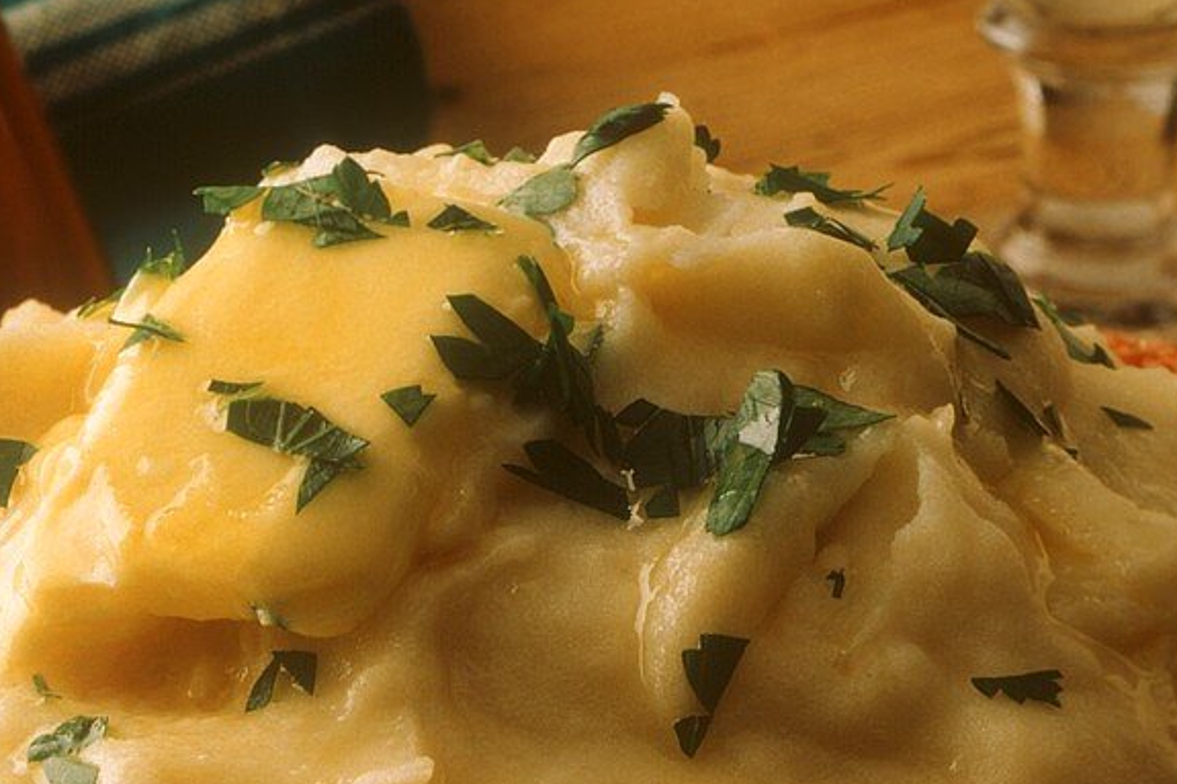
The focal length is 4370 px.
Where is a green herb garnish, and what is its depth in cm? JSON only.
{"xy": [297, 439], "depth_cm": 34.7}
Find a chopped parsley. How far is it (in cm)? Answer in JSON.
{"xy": [772, 439], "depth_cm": 35.0}
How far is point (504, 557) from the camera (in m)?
0.350
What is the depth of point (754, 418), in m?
0.352
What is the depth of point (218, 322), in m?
0.361
